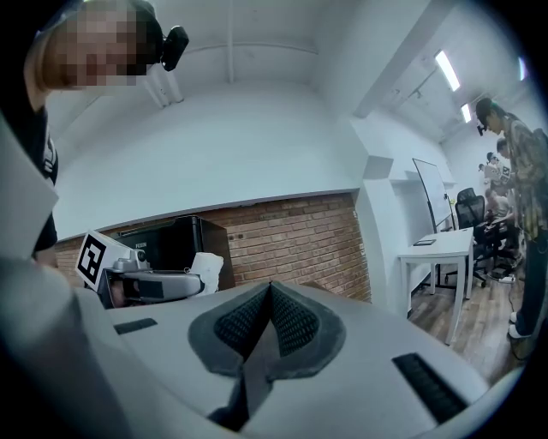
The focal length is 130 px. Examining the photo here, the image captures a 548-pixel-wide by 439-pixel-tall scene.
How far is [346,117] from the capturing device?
948 mm

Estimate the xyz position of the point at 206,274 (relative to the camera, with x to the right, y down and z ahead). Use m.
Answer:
(-0.086, 0.075, 0.150)

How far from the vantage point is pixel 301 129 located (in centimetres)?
109.0

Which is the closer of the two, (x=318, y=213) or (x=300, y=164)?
(x=300, y=164)

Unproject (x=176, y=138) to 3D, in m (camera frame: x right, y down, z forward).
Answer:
(-0.875, -0.716, 0.908)

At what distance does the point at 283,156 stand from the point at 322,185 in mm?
387

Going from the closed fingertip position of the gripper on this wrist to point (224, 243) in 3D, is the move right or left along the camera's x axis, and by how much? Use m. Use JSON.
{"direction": "left", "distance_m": 0.242}

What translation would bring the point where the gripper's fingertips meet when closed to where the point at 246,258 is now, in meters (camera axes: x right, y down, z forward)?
(-0.190, 0.251, 0.808)

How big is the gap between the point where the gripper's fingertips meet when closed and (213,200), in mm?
851

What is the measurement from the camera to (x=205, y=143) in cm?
92.6

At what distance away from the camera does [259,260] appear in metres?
0.924

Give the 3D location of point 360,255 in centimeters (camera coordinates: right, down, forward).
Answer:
(81.4, 35.1, 104.0)

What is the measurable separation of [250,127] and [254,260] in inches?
44.45

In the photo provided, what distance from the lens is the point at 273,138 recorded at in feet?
3.333

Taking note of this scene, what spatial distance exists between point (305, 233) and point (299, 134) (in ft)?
2.965

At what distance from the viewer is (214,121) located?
990 mm

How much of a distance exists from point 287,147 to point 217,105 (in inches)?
36.05

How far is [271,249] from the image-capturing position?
37.50 inches

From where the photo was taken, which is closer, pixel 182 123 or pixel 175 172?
pixel 175 172

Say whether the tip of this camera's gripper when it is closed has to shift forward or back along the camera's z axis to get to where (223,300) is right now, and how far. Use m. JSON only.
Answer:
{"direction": "back", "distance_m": 0.041}

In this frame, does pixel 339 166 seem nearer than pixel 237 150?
No

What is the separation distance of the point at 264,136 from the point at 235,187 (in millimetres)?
535

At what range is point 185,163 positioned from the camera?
86.8 centimetres

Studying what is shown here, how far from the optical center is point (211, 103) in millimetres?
1048

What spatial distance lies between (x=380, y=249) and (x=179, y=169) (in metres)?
1.748
